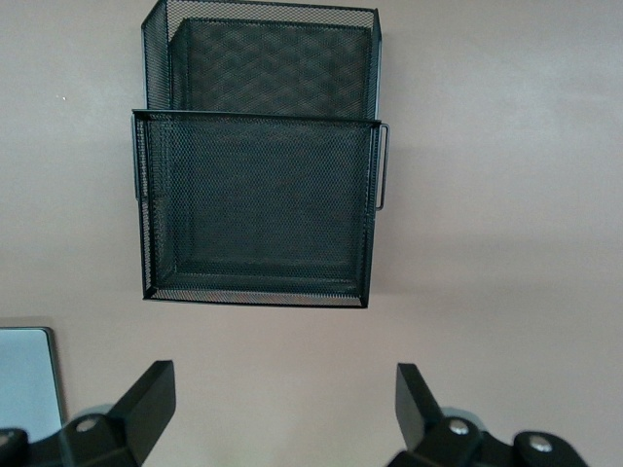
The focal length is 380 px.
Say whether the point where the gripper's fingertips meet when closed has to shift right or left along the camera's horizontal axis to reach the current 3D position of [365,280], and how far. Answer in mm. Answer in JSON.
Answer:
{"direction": "right", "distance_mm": 69}

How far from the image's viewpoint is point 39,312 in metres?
0.571

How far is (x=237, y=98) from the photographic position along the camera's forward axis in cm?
50.9

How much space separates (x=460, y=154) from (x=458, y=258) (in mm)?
151

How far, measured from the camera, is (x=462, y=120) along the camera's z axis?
0.516 metres

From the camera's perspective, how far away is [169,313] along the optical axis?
1.877ft

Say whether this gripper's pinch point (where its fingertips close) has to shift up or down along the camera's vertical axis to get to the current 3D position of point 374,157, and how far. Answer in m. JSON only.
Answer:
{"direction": "up", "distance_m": 0.143}

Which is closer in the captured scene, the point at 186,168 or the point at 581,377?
the point at 186,168

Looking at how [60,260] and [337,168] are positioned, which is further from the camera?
[60,260]

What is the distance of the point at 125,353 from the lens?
586 millimetres

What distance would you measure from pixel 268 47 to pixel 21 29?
1.059ft

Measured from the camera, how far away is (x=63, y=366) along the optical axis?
23.22 inches

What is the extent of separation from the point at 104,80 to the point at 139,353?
0.403 m

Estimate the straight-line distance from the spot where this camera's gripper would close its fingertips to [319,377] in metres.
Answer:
0.463

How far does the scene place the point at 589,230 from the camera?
54.8 cm

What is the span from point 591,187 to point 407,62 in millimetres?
320

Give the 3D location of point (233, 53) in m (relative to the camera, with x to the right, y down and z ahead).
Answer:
(-0.107, -0.240, 0.496)

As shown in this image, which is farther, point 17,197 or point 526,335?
point 526,335

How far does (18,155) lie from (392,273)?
1.835 ft

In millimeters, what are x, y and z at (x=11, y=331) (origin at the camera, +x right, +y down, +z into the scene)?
(-463, 147, 570)

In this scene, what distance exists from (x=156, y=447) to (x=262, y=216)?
1.429 ft

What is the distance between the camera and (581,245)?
553 mm

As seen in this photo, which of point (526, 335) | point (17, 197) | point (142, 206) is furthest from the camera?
point (526, 335)

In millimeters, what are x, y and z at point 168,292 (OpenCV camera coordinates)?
(-165, 65, 428)

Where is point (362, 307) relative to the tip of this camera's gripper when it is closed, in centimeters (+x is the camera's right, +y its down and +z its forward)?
(6.5, 2.2, 25.8)

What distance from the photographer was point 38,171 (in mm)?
527

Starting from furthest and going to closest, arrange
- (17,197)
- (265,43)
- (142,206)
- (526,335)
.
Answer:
(526,335) → (17,197) → (265,43) → (142,206)
